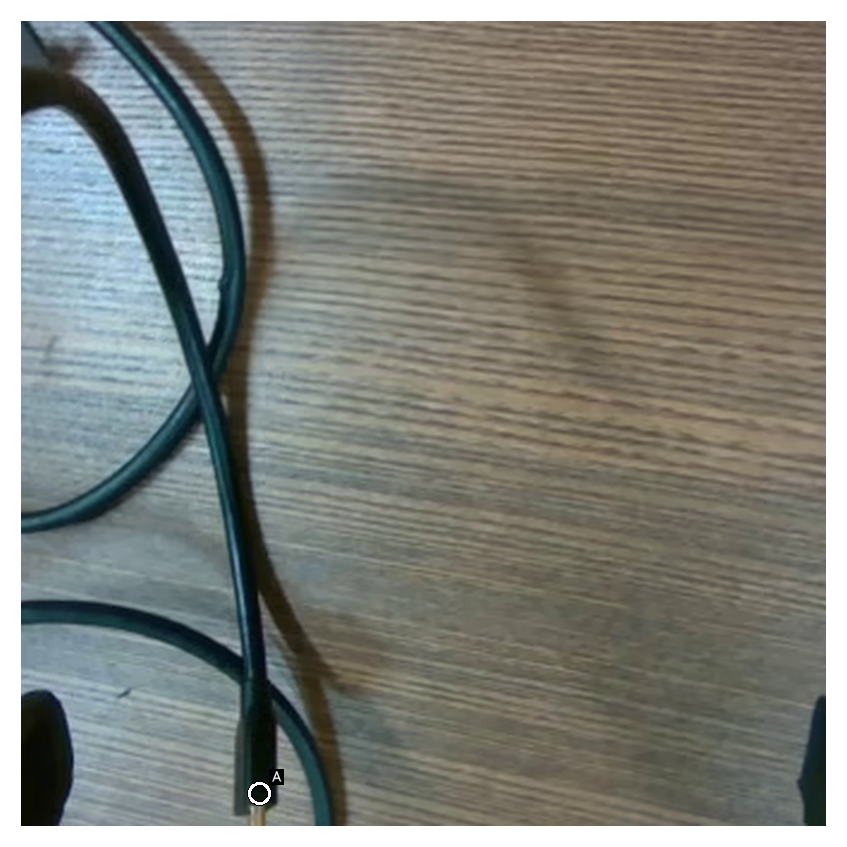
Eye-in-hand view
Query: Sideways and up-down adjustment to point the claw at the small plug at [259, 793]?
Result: 4.5 cm to the left and 7.9 cm down.
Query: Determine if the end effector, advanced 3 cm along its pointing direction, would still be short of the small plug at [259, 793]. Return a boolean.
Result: true
